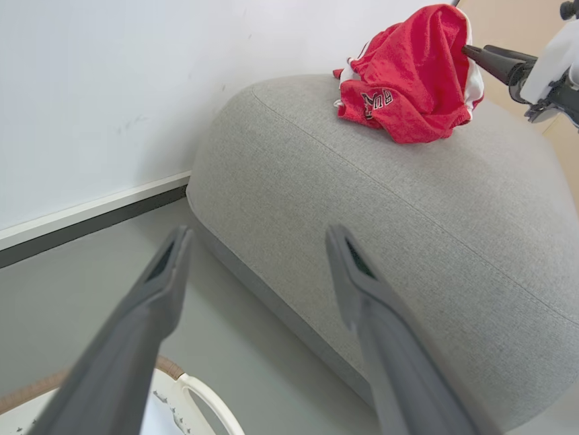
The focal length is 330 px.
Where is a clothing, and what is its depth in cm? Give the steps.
Pixel: (411, 83)
Endpoints: (393, 25), (420, 142)
Apparent size = √((420 - 393)² + (142 - 25)²) = 120 px
Actual size ≈ 15.2 cm
Distance from the camera = focal length × actual size / apparent size = 330 × 15.2 / 120 = 41.8 cm
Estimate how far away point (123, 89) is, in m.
0.464
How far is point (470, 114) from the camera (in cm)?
46.0
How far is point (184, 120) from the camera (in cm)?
60.6
